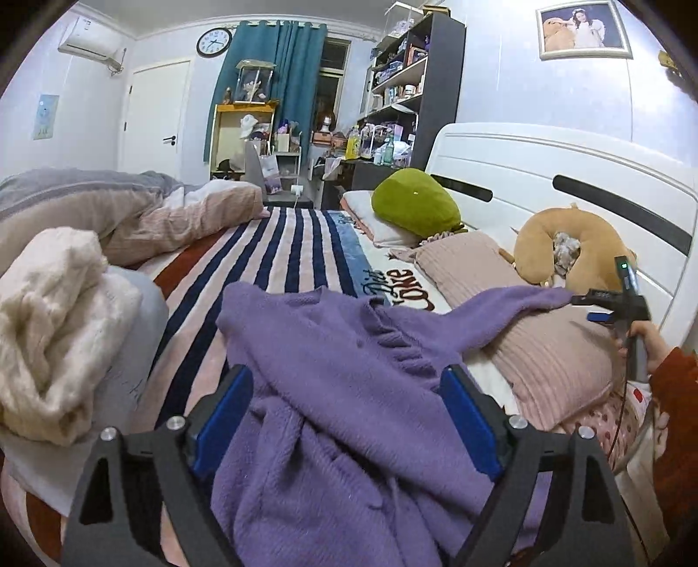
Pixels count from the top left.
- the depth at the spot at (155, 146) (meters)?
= 2.226
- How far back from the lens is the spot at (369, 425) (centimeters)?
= 23.9
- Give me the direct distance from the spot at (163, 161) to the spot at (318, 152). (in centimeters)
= 189.8
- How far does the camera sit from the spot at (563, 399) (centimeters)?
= 28.1
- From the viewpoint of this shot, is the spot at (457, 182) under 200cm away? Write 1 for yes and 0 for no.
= 1
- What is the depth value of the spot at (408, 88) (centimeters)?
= 140.1
